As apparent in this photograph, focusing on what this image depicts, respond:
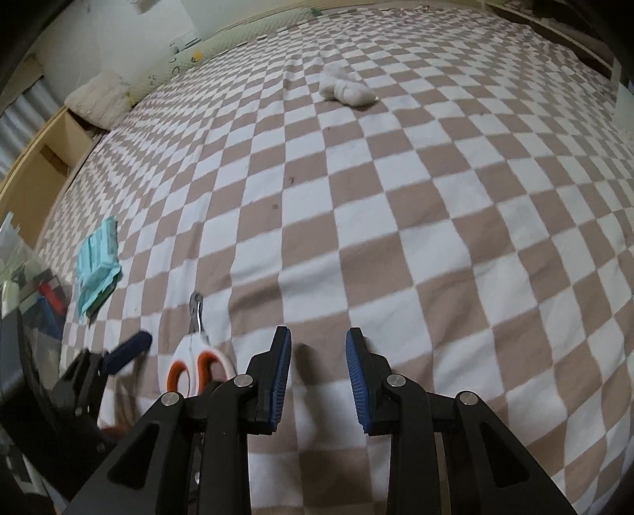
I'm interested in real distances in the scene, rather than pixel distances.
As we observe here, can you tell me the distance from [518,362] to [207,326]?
0.183 meters

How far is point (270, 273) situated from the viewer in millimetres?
149

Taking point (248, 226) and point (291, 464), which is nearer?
point (291, 464)

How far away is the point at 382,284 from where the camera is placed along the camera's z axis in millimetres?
126

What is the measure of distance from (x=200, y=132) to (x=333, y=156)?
0.800 ft

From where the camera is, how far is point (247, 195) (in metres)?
0.188

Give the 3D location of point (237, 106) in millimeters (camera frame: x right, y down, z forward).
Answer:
(-125, -252, 294)

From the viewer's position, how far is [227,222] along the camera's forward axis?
181 mm

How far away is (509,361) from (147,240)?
31.3cm

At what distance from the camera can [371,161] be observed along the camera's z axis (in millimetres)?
169

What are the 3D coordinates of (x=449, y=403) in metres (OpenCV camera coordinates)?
(0.045, 0.045, 0.066)

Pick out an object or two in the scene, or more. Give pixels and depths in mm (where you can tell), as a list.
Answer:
- scissors [194,357]: 132 mm
- clear bin [40,293]
- pillow [99,99]

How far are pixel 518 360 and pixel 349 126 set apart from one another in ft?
0.739

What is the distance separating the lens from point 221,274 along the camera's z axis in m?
0.159

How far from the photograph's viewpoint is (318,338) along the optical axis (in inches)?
4.83

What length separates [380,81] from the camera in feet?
0.763

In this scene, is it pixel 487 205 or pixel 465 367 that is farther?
pixel 487 205

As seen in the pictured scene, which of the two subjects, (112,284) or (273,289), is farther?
(112,284)
